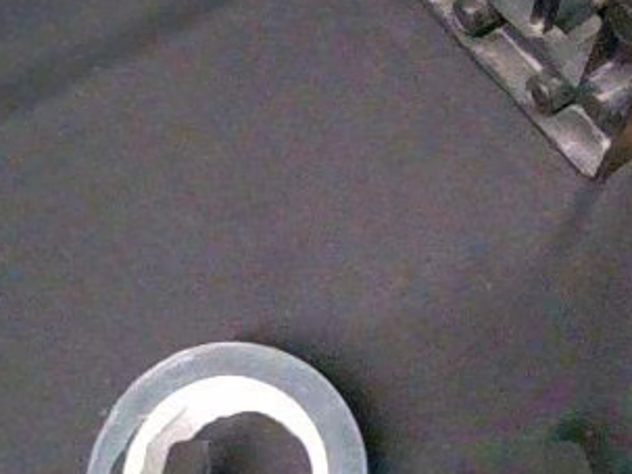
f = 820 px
pixel (280, 172) depth value (millimeters):
225
pixel (249, 351) vs pixel (151, 143) nearer:
pixel (249, 351)
pixel (251, 174) vs pixel (553, 374) depth delta (millimeters):
30
pixel (313, 289) distance from lens (millimeters):
211
3D distance between pixel (313, 289) and pixel (174, 376) (millimeters):
42
3D distance between pixel (151, 143) and pixel (249, 351) (millimeters):
75
pixel (174, 376) distance from viewpoint (millimeters):
193
